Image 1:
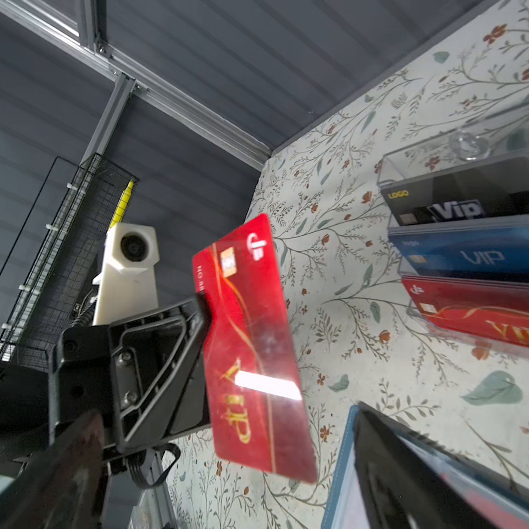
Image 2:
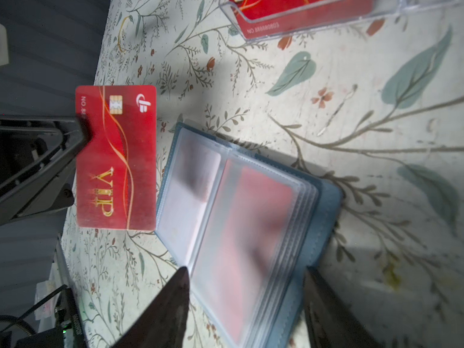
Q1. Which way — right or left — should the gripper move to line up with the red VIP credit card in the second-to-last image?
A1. right

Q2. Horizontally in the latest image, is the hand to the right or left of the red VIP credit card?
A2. right

